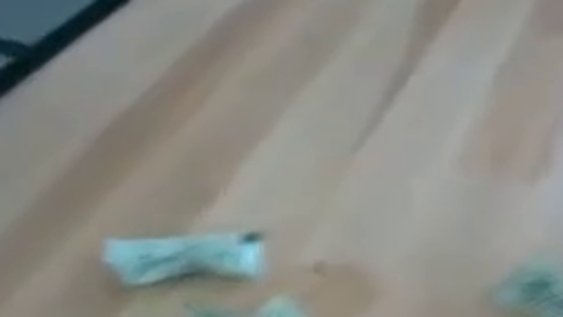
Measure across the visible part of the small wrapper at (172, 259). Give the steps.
Physical span ≈ 6.1 cm
Opposite edges: (106, 263), (262, 255)
Span in the image = √((262 − 106)² + (263 − 255)²) = 156 px
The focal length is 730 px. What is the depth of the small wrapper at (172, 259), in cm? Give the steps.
Distance = focal length × physical span / span in the image = 730 × 6.1 / 156 = 28.5 cm
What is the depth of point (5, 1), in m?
2.043
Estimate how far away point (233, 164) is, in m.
0.344
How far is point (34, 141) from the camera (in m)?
0.352
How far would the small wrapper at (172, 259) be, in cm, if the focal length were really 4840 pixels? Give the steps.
Distance = focal length × physical span / span in the image = 4840 × 6.1 / 156 = 189.3 cm
